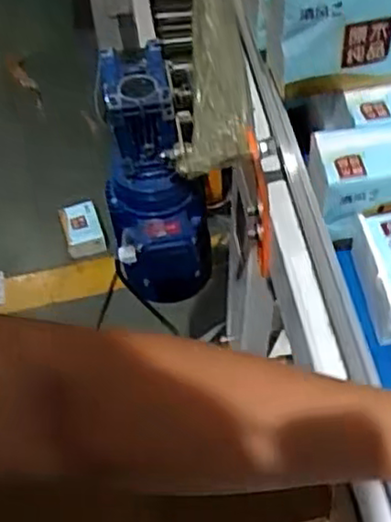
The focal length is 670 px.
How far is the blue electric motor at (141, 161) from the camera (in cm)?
83.7
